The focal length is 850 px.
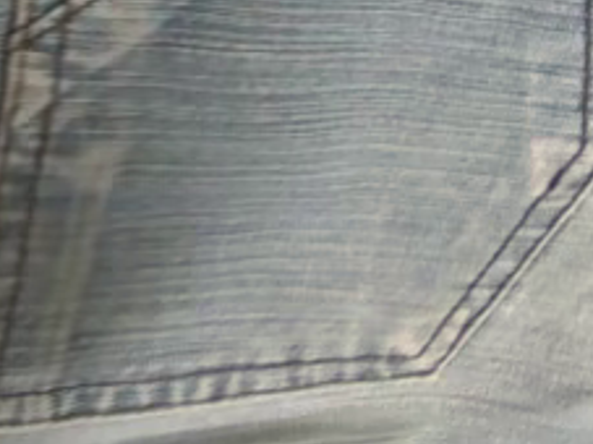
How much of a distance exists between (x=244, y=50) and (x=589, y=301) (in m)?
0.109

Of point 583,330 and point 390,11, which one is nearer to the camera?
point 390,11

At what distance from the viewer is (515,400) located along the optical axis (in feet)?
0.728

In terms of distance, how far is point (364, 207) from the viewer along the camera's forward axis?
7.00 inches

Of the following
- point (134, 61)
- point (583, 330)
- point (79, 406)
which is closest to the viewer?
point (134, 61)

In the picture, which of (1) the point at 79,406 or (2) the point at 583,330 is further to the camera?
(2) the point at 583,330

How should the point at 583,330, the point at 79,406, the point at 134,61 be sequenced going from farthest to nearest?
the point at 583,330 > the point at 79,406 > the point at 134,61

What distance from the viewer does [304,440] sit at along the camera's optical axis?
0.665 feet

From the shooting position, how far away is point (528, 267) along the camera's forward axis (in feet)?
0.663

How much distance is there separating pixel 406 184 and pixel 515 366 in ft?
0.206

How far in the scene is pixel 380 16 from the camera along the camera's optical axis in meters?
0.159

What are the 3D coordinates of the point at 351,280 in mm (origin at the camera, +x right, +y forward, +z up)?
(10, 185, -12)

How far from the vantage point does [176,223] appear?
16.3 centimetres

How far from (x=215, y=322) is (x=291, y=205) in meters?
0.030

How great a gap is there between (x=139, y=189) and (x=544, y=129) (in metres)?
0.084

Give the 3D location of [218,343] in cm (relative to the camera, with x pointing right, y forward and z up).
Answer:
(-1.7, 18.0, -2.5)

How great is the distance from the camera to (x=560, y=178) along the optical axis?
193 mm

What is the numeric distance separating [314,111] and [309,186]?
1.6 centimetres

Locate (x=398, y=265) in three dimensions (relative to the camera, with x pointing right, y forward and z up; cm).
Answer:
(2.0, 18.8, -0.9)

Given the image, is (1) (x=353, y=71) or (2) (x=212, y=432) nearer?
(1) (x=353, y=71)

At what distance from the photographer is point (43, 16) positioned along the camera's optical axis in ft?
0.442

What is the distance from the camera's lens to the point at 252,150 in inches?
6.36
